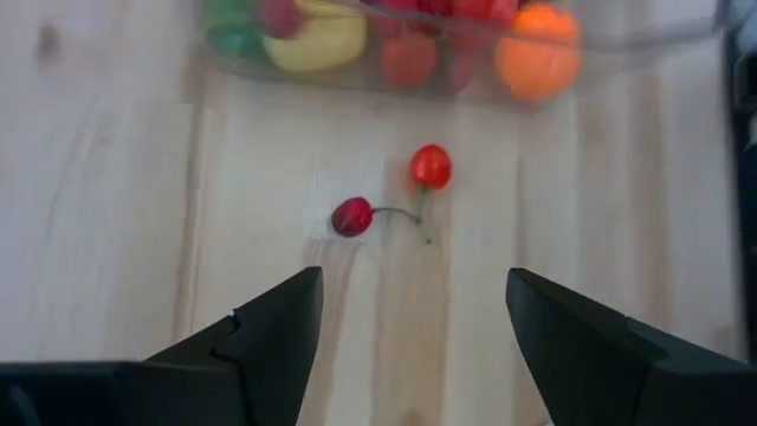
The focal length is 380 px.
Tell me the width of the small red berry at 350,217 in the real world. Measure in inches.
0.8 inches
Find the depth of the small red berry at 350,217.
A. 3.8 inches
B. 7.7 inches
B
